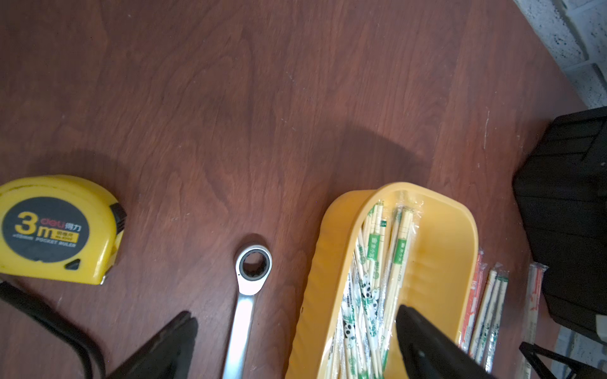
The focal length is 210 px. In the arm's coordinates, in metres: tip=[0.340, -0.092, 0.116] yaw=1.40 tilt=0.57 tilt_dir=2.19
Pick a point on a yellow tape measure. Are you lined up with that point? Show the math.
Yellow tape measure: at (56, 229)
Going straight down, the gripper lands at: (255, 248)
Error right in the picture ~ -0.113 m
Error up in the picture ~ 0.030 m
Picture right, in the arm's axes = (cos(yaw), sin(yaw)) = (cos(1.40), sin(1.40)) = (0.170, 0.985)
Picture up, in the arm's axes = (-sin(yaw), cos(yaw)) = (-0.985, 0.170)
Move = error right * picture right + error up * picture up = -0.113 * (0.170, 0.985) + 0.030 * (-0.985, 0.170) = (-0.049, -0.106) m
Goal = tip + move = (0.340, -0.092) + (-0.049, -0.106) = (0.291, -0.198) m
Distance to move = sqrt((-0.049)**2 + (-0.106)**2) = 0.117 m
Lined up (within 0.02 m)? 0.117 >= 0.02, so no
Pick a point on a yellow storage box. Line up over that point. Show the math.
Yellow storage box: at (321, 278)
Going straight down, the gripper lands at: (255, 248)
Error right in the picture ~ 0.051 m
Error up in the picture ~ -0.025 m
Picture right, in the arm's axes = (cos(yaw), sin(yaw)) = (cos(1.40), sin(1.40)) = (0.170, 0.985)
Picture up, in the arm's axes = (-sin(yaw), cos(yaw)) = (-0.985, 0.170)
Move = error right * picture right + error up * picture up = 0.051 * (0.170, 0.985) + (-0.025) * (-0.985, 0.170) = (0.033, 0.046) m
Goal = tip + move = (0.340, -0.092) + (0.033, 0.046) = (0.373, -0.046) m
Distance to move = sqrt(0.033**2 + 0.046**2) = 0.057 m
Already lined up (within 0.02 m)? 0.057 >= 0.02, so no
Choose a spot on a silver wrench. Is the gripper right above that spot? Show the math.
Silver wrench: at (245, 296)
Going straight down, the gripper lands at: (255, 248)
Error right in the picture ~ -0.007 m
Error up in the picture ~ -0.040 m
Picture right, in the arm's axes = (cos(yaw), sin(yaw)) = (cos(1.40), sin(1.40)) = (0.170, 0.985)
Picture up, in the arm's axes = (-sin(yaw), cos(yaw)) = (-0.985, 0.170)
Move = error right * picture right + error up * picture up = -0.007 * (0.170, 0.985) + (-0.040) * (-0.985, 0.170) = (0.038, -0.014) m
Goal = tip + move = (0.340, -0.092) + (0.038, -0.014) = (0.378, -0.106) m
Distance to move = sqrt(0.038**2 + (-0.014)**2) = 0.040 m
Lined up (within 0.02 m)? 0.040 >= 0.02, so no
